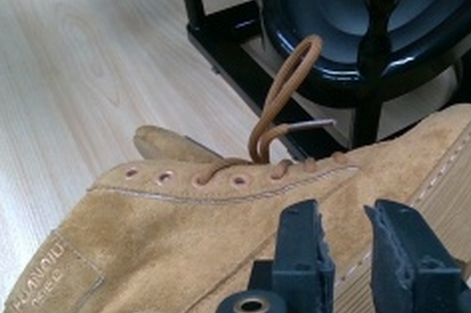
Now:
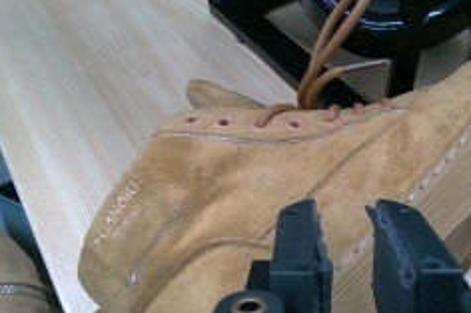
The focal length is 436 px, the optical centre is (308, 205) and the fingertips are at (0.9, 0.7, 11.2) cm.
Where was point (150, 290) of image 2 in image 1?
out of view
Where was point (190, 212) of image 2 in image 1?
[116, 278]
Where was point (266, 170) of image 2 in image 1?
[202, 233]
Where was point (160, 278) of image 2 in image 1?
out of view
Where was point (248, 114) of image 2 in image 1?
[191, 169]
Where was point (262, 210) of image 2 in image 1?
[189, 281]
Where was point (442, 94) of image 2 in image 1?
[394, 155]
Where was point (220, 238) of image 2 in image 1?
[142, 311]
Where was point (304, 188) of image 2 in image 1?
[237, 258]
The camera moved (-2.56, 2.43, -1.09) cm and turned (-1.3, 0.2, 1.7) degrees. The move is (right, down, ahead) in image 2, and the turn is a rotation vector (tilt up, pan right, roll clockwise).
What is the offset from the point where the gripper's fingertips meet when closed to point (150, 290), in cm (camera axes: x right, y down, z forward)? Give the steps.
Match in image 1: out of view, so can't triangulate
Depth by eye: about 17.3 cm
Right of the camera = (x - centre x) * depth / focal length = (150 - 308) * 17.3 / 436 = -6.3 cm
Down from the camera = (y - centre y) * depth / focal length = (290 - 205) * 17.3 / 436 = 3.4 cm
From the fingertips = (right, down, depth) - fingertips = (-6.3, 3.4, 17.3) - (0.9, 0.7, 11.2) = (-7.2, 2.7, 6.1) cm
Is that point where the fingertips would close? no
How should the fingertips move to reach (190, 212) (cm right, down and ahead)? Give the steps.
Match in image 1: (116, 278)
Lens distortion: small
With the camera's turn undone = (116, 278) rotated by (1.3, -0.2, -1.7) degrees = (117, 274)
Parallax in x = 117 - 190 = -73 px
Pixels from centre = 117 - 308 = -191 px
Depth = (focal length * move right - pixels from centre * move ahead) / parallax = (436 * (-2.56) - (-191) * (-1.09)) / (-73) = (-1116.16 - 208.19) / (-73) = -1324.35 / (-73) = 18.1 cm
Right of the camera = (x - centre x) * depth / focal length = (190 - 308) * 18.1 / 436 = -4.9 cm
Down from the camera = (y - centre y) * depth / focal length = (212 - 205) * 18.1 / 436 = 0.3 cm
From the fingertips = (right, down, depth) - fingertips = (-4.9, 0.3, 18.1) - (0.9, 0.7, 11.2) = (-5.8, -0.4, 6.9) cm
Is that point where the fingertips would close? no
